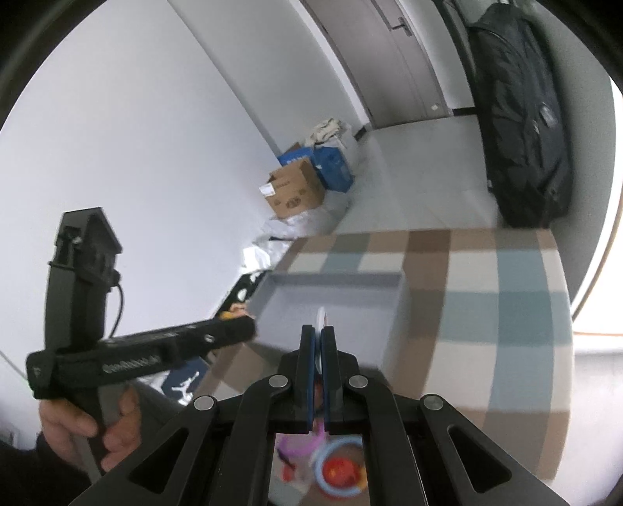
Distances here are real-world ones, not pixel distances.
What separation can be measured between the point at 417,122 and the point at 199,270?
7.332 ft

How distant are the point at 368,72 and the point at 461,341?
2497 millimetres

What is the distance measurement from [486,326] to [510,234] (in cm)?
13.9

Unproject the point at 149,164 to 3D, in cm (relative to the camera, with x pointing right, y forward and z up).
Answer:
(-69.6, 81.6, 39.3)

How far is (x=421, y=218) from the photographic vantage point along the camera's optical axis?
98.6 cm

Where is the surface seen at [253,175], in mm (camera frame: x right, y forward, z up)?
(-315, 1245, 425)

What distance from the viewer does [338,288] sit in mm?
271

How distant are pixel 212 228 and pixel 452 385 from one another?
111.8 centimetres

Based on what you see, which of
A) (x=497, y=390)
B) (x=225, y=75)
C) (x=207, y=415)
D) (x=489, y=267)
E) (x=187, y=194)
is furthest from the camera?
(x=225, y=75)

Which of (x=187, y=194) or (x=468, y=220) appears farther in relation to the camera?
(x=187, y=194)

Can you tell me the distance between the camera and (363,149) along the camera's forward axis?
1.934 meters

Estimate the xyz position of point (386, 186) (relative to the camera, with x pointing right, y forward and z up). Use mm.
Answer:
(427, 1306, 388)

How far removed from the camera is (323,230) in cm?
116.9

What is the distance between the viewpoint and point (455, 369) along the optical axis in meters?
0.171

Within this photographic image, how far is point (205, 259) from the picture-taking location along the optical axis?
1.055m

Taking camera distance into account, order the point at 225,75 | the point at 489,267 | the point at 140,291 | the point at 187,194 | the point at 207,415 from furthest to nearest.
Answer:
the point at 225,75 > the point at 187,194 > the point at 140,291 > the point at 489,267 > the point at 207,415

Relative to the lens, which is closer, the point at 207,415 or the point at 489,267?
the point at 207,415

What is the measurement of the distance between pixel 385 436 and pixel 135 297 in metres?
1.064

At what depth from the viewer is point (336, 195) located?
4.222 ft

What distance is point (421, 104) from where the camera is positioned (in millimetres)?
1825

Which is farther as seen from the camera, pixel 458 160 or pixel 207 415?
pixel 458 160

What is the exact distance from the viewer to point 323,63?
1.747 m

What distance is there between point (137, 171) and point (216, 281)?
63.8 cm
